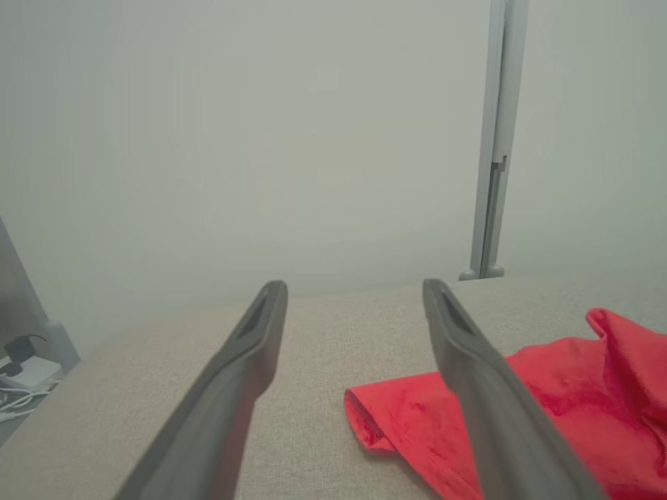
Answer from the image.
camera to the garment seen at (584, 410) distance pls
Use cm. Answer: 22.2 centimeters
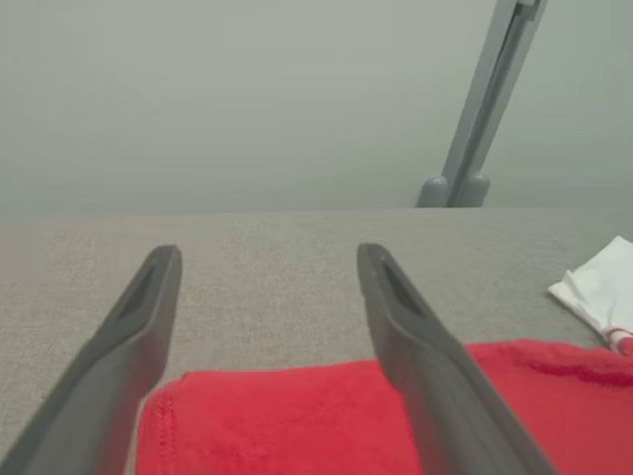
camera to the garment seen at (602, 440) distance pls
Use cm. Answer: 22.0 centimeters
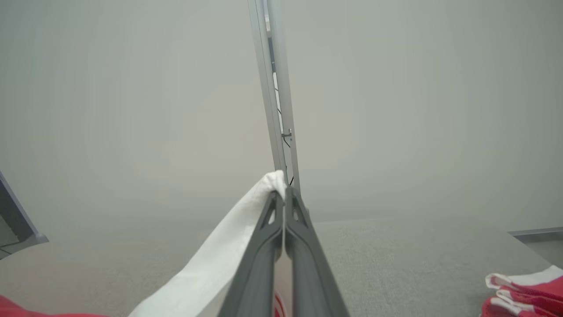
camera to the surface at (519, 42) distance pls
Use cm. Answer: 48.6 centimeters
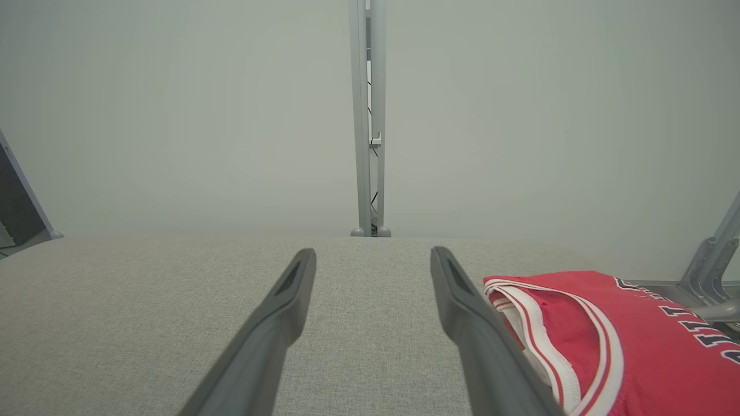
camera to the garment seen at (625, 340) distance pls
Use cm. Answer: 22.0 centimeters
